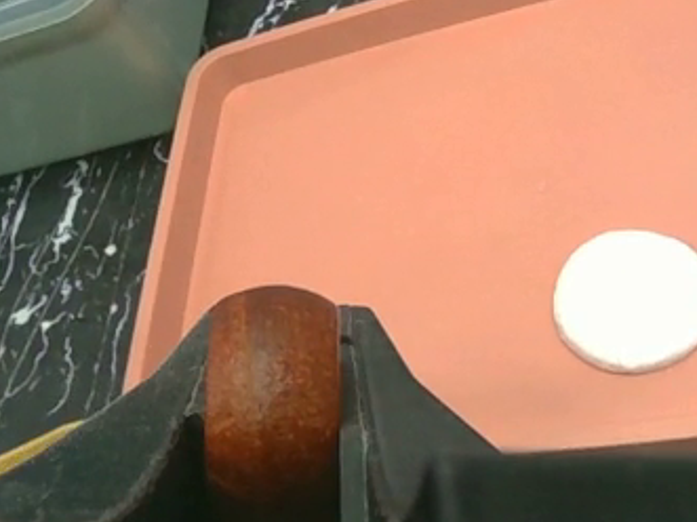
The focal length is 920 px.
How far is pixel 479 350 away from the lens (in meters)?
0.347

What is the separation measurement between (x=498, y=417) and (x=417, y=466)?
0.257m

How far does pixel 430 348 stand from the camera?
0.355 m

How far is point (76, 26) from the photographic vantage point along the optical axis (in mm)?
398

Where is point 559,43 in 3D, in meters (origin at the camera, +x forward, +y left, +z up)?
(0.404, -0.094, 0.097)

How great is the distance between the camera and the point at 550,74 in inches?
15.70

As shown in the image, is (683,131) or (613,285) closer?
(613,285)

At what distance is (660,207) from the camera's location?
1.140 ft

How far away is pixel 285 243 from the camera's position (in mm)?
407

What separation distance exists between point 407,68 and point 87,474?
0.372 meters

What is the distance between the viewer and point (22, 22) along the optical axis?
39.8 centimetres

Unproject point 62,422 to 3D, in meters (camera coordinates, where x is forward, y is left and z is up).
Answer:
(0.423, 0.132, -0.074)

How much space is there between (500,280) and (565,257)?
2.6 centimetres

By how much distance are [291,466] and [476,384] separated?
25.5cm

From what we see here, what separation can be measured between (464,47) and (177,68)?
148 millimetres

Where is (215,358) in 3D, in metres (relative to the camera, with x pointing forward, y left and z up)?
(0.098, 0.014, -0.010)

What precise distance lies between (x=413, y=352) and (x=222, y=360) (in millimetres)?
264

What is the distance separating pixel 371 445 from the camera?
0.288 ft

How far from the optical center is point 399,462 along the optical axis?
82 millimetres

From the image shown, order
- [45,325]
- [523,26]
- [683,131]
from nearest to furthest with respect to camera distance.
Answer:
[683,131], [523,26], [45,325]

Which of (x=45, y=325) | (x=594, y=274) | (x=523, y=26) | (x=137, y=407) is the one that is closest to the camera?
(x=137, y=407)

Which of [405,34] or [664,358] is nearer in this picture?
[664,358]

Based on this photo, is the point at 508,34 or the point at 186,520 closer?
the point at 186,520
